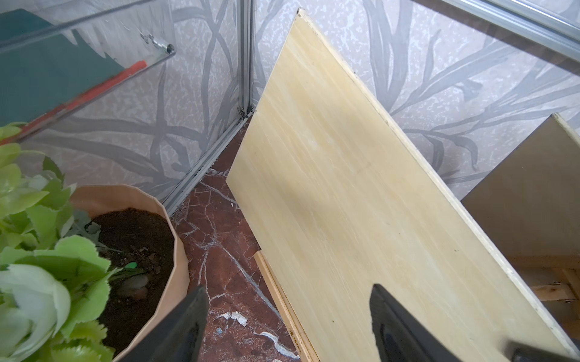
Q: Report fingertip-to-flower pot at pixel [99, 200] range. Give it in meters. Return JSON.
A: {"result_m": 0.323}
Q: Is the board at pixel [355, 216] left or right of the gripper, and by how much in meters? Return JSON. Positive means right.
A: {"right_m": 0.068}
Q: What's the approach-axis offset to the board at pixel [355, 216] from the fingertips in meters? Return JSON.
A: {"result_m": 0.105}
